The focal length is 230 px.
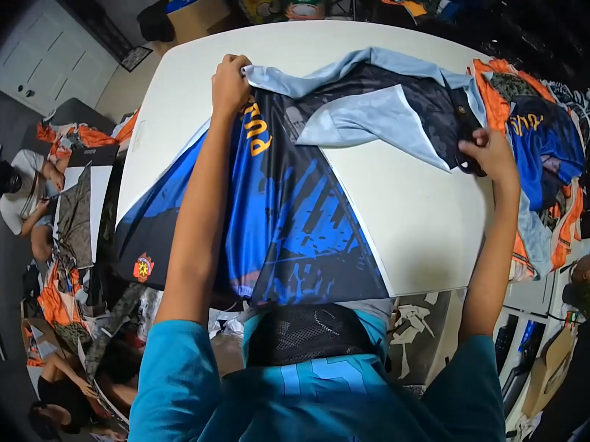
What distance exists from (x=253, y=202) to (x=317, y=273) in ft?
0.450

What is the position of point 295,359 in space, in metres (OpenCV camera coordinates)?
(-0.001, 0.212, 0.300)

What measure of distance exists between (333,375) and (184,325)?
0.238 metres

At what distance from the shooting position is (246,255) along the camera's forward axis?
31.6cm

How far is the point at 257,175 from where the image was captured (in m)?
0.339

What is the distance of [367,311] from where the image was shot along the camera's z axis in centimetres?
42.3

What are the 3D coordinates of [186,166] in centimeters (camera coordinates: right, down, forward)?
(-18.6, -9.3, 34.8)

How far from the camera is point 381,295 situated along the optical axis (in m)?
0.291

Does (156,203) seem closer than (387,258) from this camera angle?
No

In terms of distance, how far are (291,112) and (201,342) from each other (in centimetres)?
33.2

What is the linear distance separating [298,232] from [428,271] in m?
0.203

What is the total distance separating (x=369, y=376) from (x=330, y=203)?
0.919 ft

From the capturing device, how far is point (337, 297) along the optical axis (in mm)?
297

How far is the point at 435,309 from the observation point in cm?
95.1

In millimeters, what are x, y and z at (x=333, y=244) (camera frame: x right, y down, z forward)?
(53, 33, 310)

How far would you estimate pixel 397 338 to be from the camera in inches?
36.83

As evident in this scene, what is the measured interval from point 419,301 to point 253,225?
3.305ft

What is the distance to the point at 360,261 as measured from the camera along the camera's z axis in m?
0.302

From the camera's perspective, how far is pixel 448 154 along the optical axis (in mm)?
314
